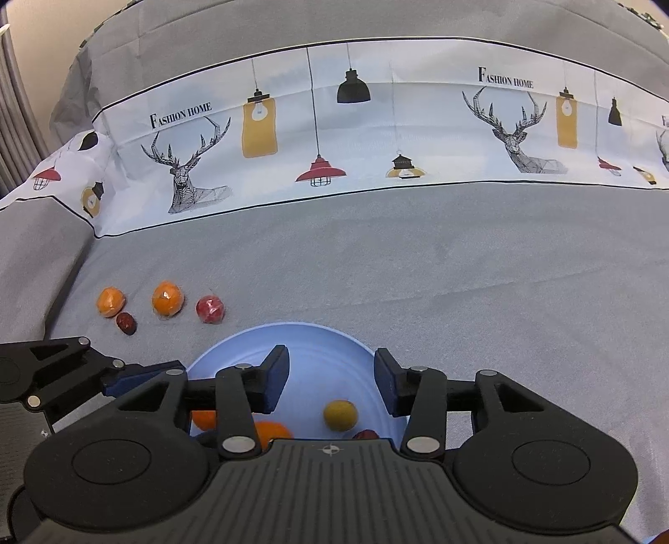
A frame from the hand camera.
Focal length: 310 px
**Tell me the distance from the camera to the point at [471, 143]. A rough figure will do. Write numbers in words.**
forty-nine centimetres

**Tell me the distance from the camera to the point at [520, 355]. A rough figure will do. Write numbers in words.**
twenty-four centimetres

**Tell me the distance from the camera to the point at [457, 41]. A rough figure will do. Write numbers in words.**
forty centimetres

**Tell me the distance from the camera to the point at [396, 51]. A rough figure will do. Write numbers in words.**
forty-two centimetres

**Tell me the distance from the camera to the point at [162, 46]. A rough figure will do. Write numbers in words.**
thirty-nine centimetres

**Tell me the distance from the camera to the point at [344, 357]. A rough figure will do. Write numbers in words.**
twenty-five centimetres

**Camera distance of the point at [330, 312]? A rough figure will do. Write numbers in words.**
thirty-one centimetres

